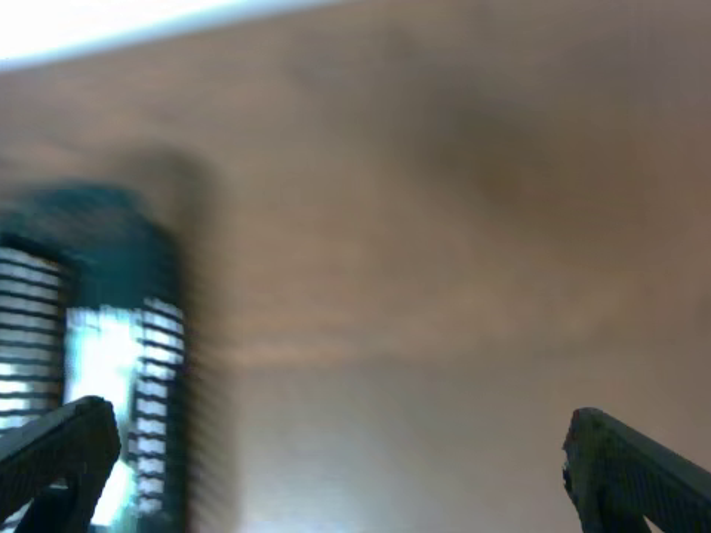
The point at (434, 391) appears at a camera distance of 14.2 inches.
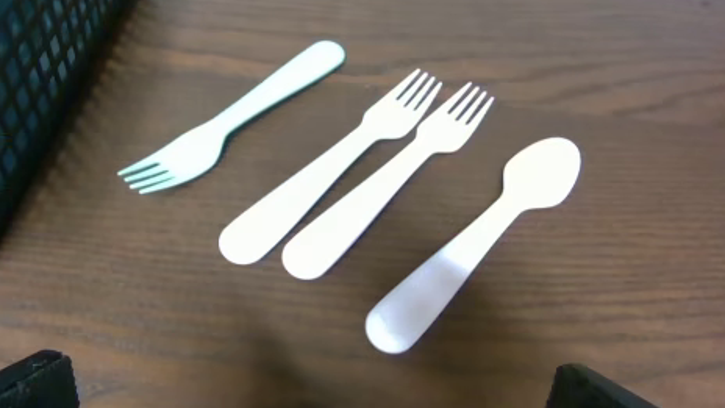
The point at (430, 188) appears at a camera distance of 10.5 inches.
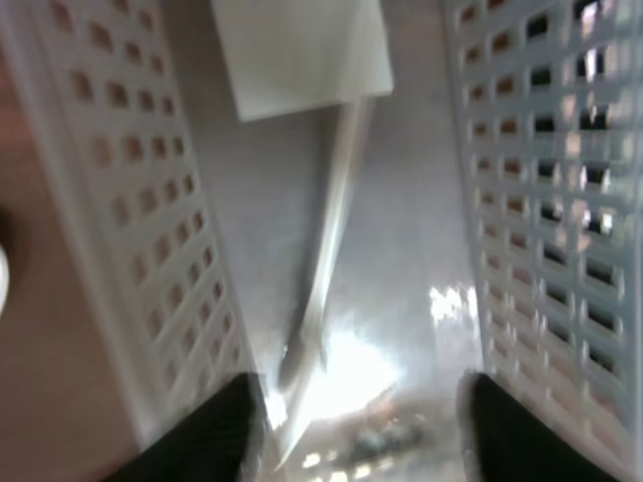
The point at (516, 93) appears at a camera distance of 5.3 inches.
